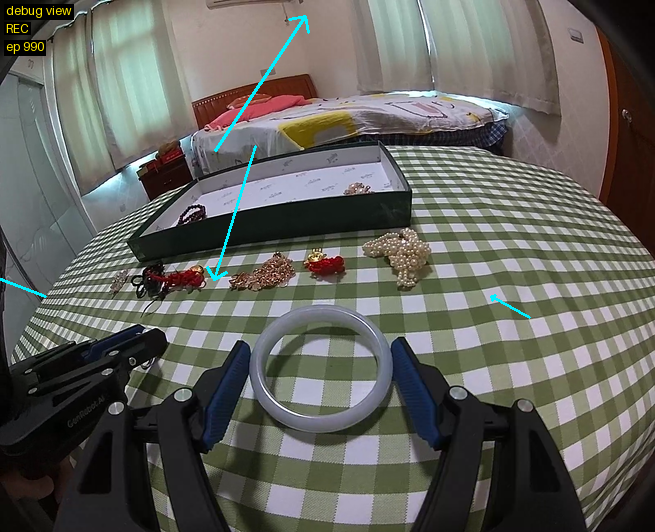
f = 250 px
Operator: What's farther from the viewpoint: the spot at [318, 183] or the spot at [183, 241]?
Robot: spot at [318, 183]
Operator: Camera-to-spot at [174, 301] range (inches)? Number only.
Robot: 7.7
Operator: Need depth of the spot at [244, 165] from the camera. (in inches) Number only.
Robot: 15.0
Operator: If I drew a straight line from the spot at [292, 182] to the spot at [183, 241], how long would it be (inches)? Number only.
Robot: 7.3
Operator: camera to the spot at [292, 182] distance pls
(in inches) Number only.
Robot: 13.7
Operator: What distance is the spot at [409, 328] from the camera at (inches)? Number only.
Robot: 5.3
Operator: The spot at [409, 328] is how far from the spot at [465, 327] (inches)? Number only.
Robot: 1.4
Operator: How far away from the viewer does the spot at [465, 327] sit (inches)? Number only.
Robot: 4.9
